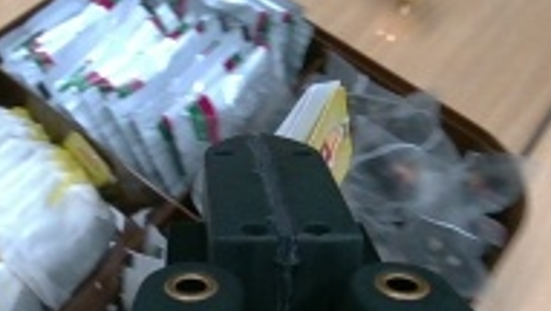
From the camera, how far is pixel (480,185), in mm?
301

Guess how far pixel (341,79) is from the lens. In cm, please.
32.5

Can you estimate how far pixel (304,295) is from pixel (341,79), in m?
0.246

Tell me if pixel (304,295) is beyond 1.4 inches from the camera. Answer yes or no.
yes

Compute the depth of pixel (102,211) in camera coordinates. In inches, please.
11.8

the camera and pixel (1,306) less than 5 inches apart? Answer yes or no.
no

